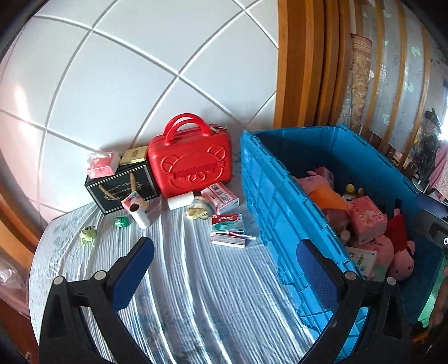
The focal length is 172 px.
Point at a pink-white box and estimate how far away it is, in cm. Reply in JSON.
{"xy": [221, 197], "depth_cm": 60.6}
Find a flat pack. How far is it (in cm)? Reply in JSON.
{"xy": [230, 239], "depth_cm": 52.6}
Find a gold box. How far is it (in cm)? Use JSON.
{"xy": [134, 155], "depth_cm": 58.1}
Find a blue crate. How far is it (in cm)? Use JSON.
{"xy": [268, 190], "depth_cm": 33.5}
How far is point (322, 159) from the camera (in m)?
0.563
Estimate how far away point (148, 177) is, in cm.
61.2
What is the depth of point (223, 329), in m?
0.340
